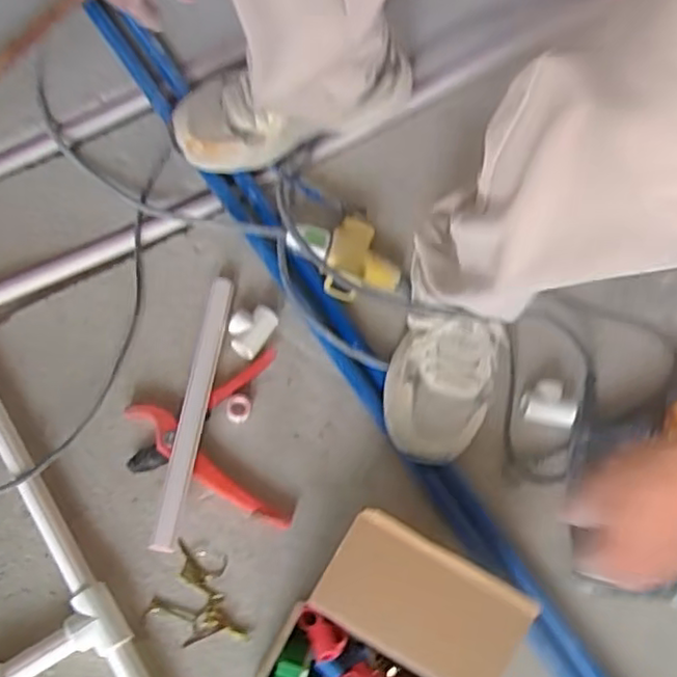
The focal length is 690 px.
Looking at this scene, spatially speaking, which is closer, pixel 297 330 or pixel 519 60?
pixel 297 330

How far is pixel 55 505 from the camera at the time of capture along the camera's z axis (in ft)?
2.171

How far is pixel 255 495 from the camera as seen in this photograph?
712 mm

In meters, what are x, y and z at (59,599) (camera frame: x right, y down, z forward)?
(-0.286, 0.267, 0.650)

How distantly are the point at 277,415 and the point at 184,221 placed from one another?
25.9cm

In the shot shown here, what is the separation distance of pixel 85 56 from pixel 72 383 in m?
0.439

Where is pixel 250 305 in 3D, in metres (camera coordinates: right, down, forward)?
(-0.105, -0.035, 0.805)

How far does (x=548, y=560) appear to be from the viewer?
0.736 metres

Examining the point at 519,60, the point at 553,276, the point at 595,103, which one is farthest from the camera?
the point at 519,60

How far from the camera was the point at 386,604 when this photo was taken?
61.0cm

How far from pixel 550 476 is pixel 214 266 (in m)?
0.450

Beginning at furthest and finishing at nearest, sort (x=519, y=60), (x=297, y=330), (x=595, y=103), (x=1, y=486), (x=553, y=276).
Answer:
1. (x=519, y=60)
2. (x=297, y=330)
3. (x=1, y=486)
4. (x=553, y=276)
5. (x=595, y=103)

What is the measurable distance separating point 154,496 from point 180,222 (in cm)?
32.5

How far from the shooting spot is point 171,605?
672mm

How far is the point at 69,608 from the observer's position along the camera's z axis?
2.081ft

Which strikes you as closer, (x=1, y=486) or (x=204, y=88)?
(x=1, y=486)

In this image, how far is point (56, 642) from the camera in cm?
60.8

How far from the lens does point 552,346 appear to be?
0.855 m

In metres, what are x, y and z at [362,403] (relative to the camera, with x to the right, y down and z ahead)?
(0.024, 0.074, 0.768)

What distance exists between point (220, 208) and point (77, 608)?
48.9cm

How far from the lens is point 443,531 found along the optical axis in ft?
2.416

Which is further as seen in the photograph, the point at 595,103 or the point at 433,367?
the point at 433,367

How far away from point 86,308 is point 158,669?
40.4 cm
